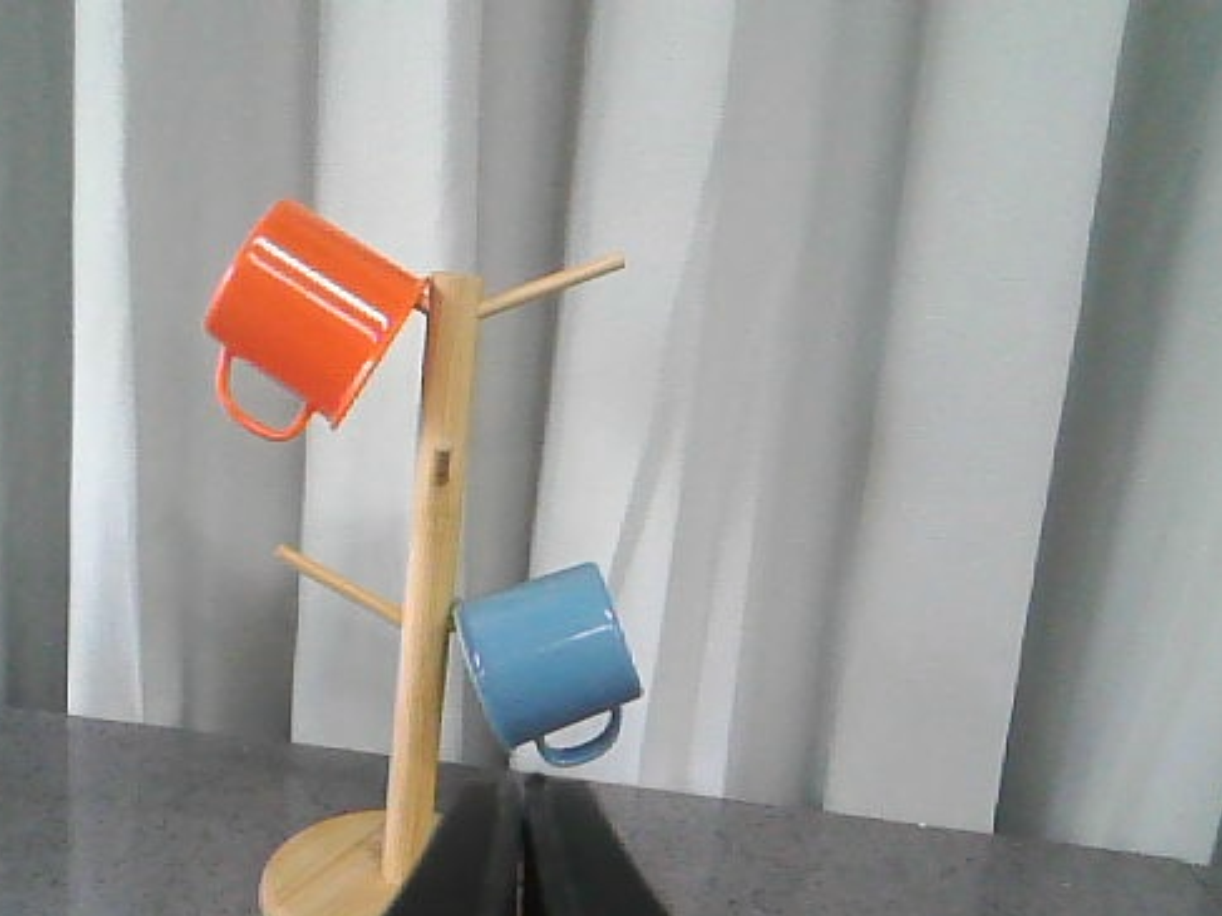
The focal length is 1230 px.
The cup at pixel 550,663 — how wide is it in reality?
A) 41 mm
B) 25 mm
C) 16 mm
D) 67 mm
D
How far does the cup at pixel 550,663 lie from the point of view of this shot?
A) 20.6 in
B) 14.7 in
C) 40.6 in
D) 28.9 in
A
